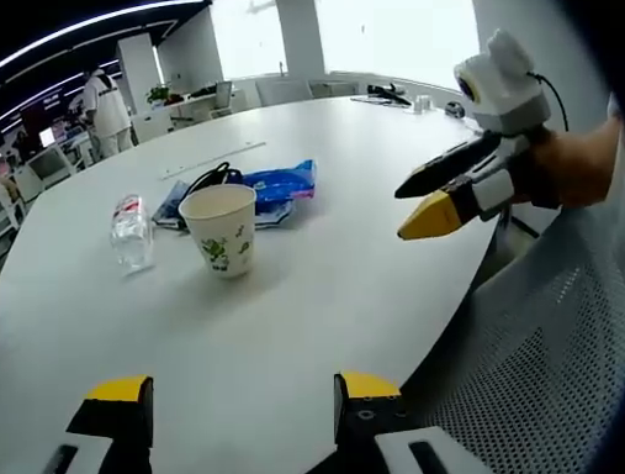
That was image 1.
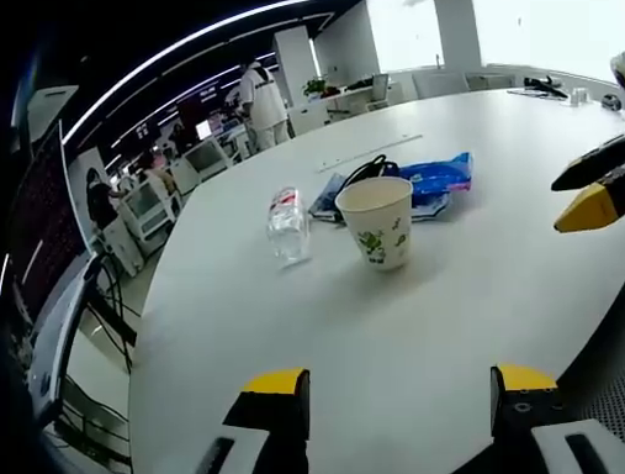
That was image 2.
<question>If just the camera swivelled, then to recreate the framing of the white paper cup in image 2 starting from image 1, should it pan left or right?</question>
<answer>left</answer>
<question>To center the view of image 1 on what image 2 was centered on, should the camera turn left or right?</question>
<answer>left</answer>
